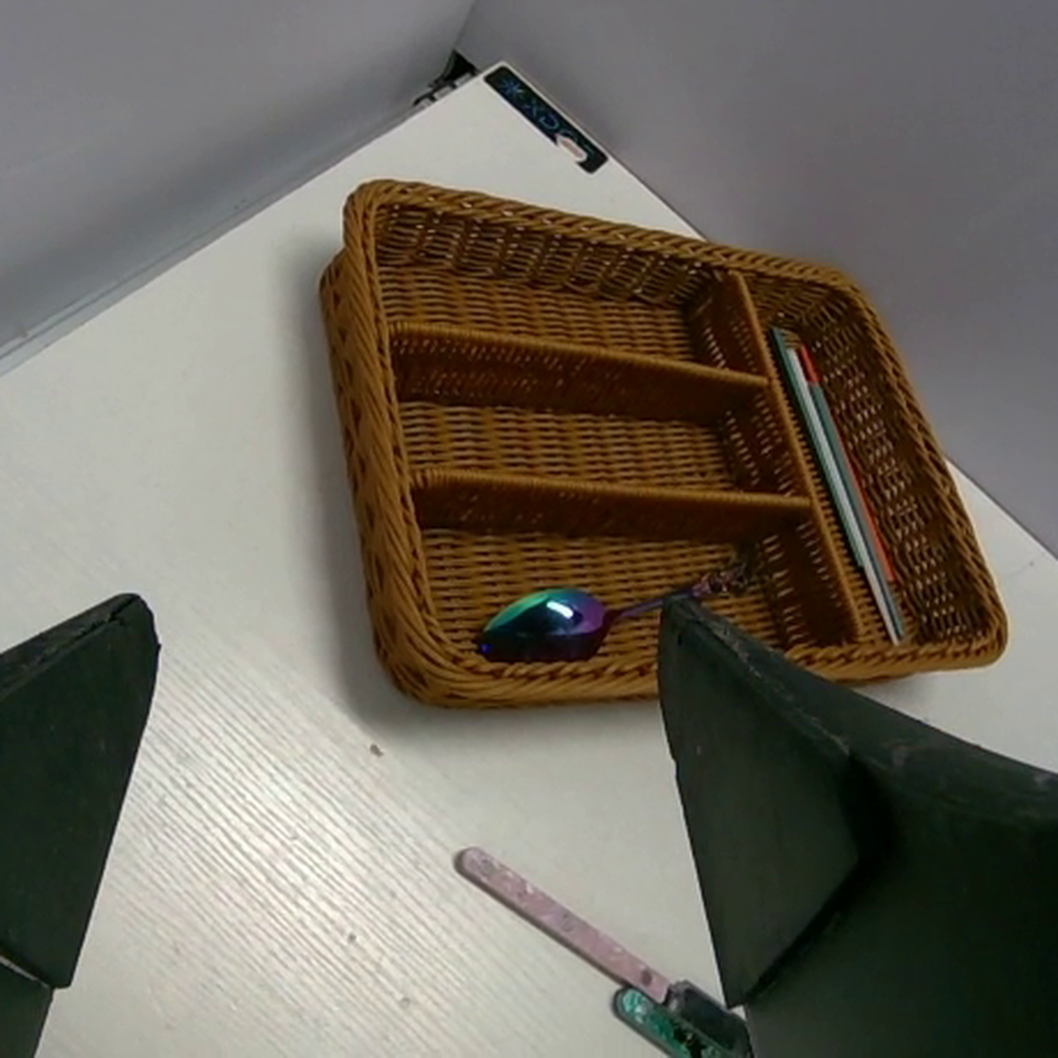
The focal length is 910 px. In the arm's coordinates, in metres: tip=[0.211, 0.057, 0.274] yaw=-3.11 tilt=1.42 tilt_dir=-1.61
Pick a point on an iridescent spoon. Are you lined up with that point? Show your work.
Iridescent spoon: at (553, 626)
Going straight down, the gripper lands at: (147, 858)
Gap right in the picture: about 0.174 m
Gap up in the picture: about 0.117 m
Picture right, in the arm's axes = (cos(yaw), sin(yaw)) = (cos(-3.11), sin(-3.11)) = (-1.000, -0.032)
Picture up, in the arm's axes = (-sin(yaw), cos(yaw)) = (0.032, -1.000)
Move = gap right * picture right + gap up * picture up = 0.174 * (-1.000, -0.032) + 0.117 * (0.032, -1.000) = (-0.170, -0.123) m
Target = tip + move = (0.211, 0.057) + (-0.170, -0.123) = (0.041, -0.066) m
Distance to move = sqrt((-0.170)^2 + (-0.123)^2) = 0.210 m
Lined up (within 0.02 m)? 0.210 >= 0.02, so no
